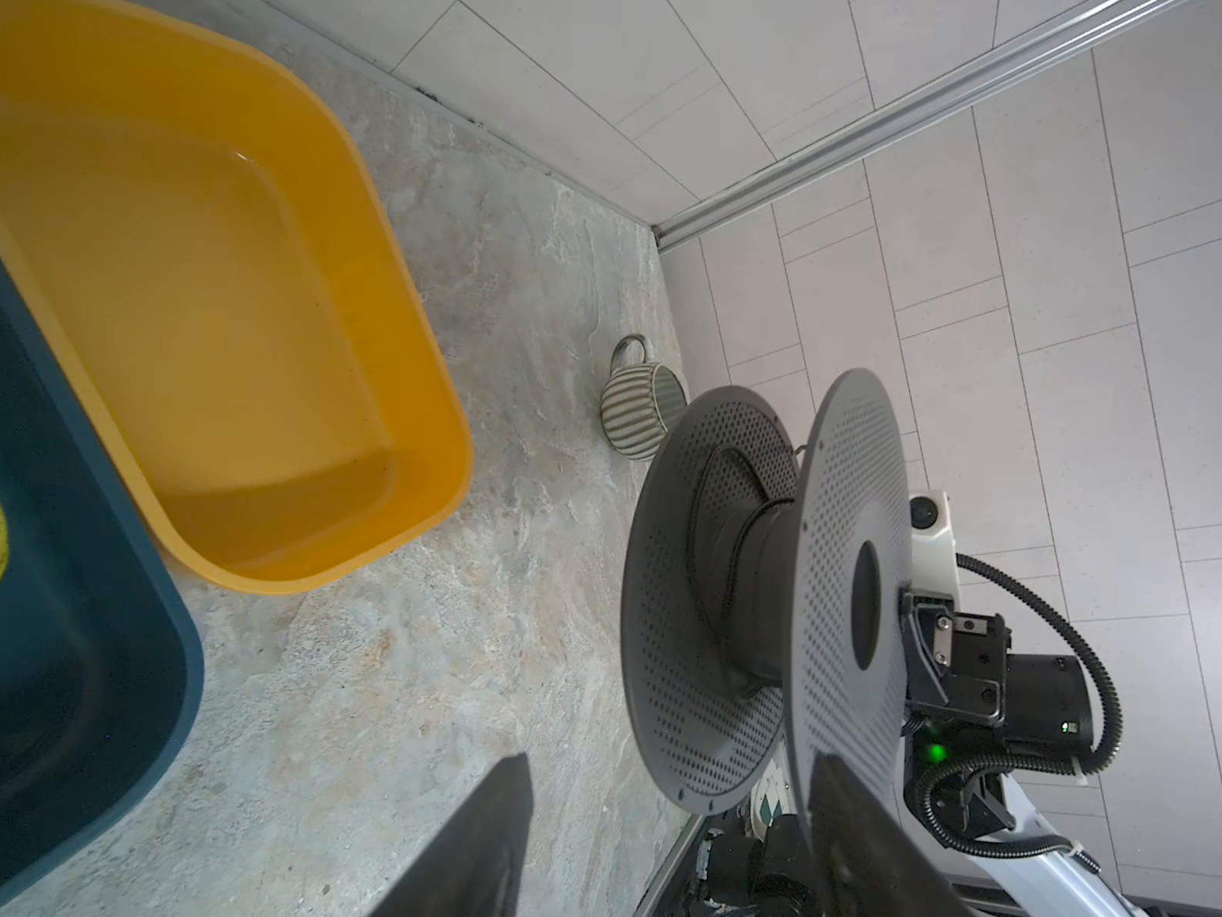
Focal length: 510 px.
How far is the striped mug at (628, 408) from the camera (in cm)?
52.7
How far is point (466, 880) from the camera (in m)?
0.067
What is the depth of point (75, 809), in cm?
18.0
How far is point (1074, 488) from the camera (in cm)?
66.8
